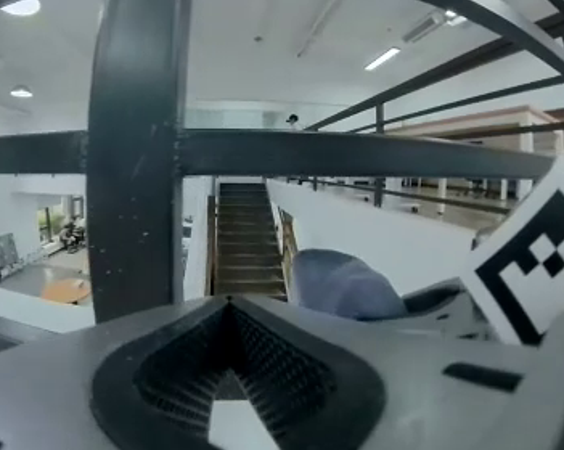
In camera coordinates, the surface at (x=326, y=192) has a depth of 307.2 cm.
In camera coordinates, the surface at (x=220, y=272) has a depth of 431.1 cm.
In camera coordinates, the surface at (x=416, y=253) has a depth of 148.8 cm.
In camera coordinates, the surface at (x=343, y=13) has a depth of 367.5 cm.
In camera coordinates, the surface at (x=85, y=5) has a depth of 234.8 cm.
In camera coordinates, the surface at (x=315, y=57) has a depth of 560.7 cm.
